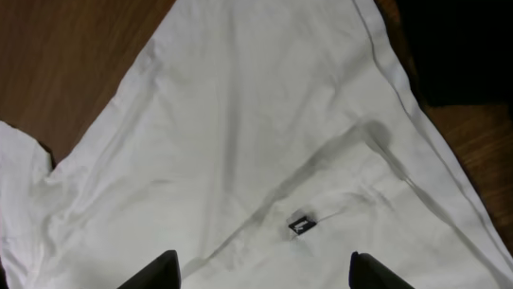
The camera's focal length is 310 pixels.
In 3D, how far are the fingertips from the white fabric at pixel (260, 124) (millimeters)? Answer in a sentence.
The distance separating the white fabric from the fingertips is 143 mm.

